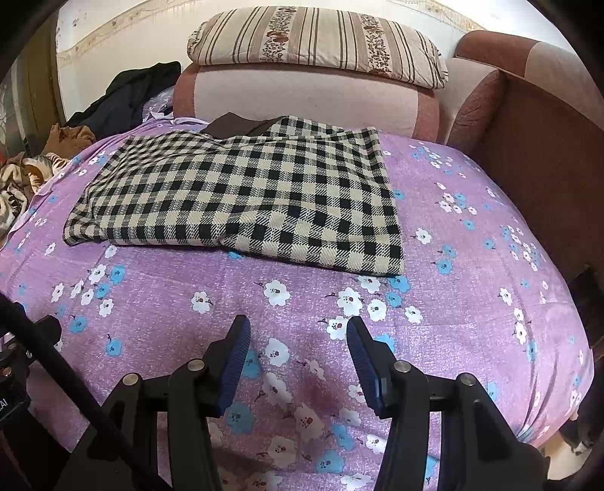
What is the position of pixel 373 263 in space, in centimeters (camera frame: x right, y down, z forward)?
(6.8, 0.5, 20.4)

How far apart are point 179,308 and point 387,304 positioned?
0.18 meters

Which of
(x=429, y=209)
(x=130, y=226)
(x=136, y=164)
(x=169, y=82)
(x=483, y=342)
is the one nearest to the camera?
(x=483, y=342)

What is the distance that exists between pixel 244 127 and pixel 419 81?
0.50m

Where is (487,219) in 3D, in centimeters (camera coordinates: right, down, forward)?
(32.2, -6.7, 29.5)

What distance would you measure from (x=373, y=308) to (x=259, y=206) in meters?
0.14

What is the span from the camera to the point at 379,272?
20.5 cm

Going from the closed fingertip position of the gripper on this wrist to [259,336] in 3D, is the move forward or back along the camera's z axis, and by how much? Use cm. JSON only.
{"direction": "forward", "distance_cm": 3.3}

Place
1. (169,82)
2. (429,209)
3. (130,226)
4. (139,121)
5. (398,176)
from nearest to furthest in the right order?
(130,226) < (429,209) < (398,176) < (139,121) < (169,82)

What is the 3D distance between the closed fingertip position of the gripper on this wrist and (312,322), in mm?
49

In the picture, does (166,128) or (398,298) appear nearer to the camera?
(398,298)

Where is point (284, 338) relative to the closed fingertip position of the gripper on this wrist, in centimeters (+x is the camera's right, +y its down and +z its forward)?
(-1.2, 2.2, 3.4)

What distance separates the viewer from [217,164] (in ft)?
0.75

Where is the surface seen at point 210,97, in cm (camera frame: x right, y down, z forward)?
(-24.1, -44.0, 48.7)

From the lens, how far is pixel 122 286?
17.9 centimetres

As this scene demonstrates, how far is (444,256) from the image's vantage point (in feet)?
0.77

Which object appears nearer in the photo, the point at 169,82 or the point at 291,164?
the point at 291,164

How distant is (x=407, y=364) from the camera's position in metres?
0.07

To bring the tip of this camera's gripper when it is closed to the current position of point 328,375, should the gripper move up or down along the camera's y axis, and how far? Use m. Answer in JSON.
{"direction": "down", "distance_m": 0.045}

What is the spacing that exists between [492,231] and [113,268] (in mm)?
519

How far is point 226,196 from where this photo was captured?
0.22 m

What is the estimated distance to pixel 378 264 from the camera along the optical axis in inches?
8.02

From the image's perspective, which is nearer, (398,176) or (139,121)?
(398,176)

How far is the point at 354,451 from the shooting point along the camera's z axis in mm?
104

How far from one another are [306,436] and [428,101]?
0.78 metres

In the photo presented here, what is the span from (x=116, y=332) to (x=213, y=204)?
0.15m

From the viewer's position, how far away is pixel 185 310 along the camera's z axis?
0.562ft
